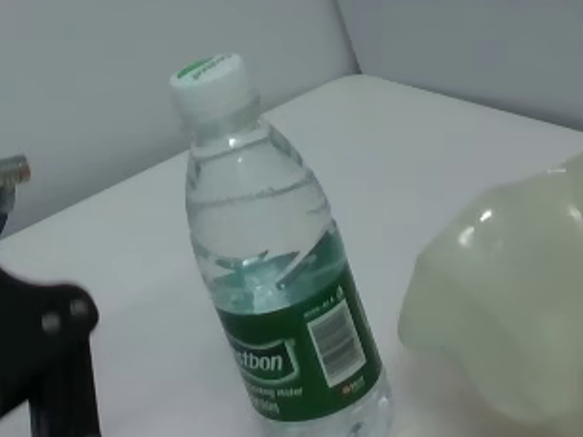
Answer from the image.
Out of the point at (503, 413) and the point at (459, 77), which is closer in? the point at (503, 413)
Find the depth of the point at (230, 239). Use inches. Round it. Its depth is about 18 in.
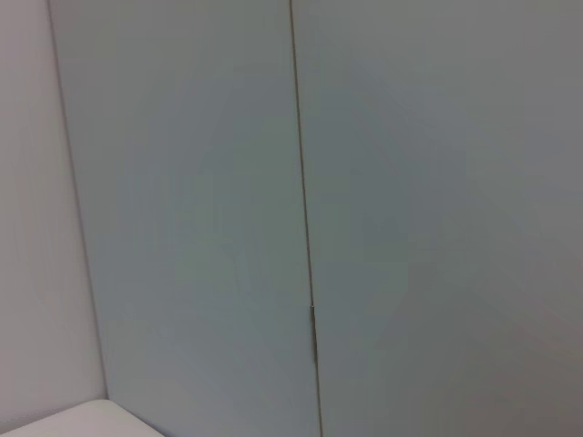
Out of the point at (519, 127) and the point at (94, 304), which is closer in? the point at (519, 127)
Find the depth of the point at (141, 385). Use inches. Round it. Its depth is about 27 in.
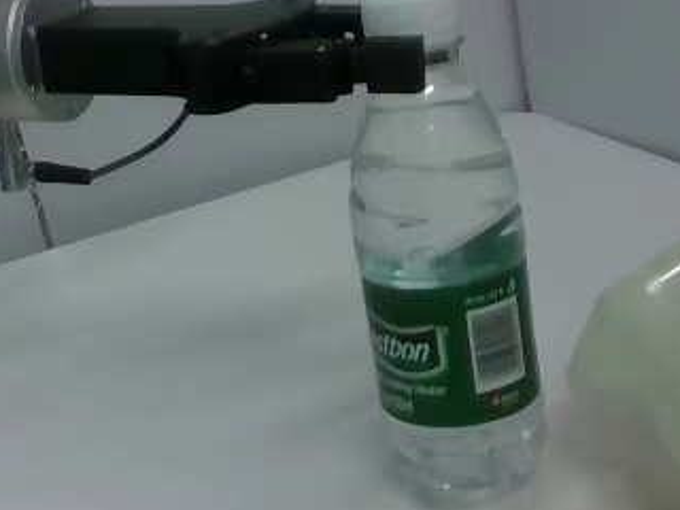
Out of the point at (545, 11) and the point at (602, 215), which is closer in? the point at (602, 215)
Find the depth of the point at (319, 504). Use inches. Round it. Its depth is about 20 in.
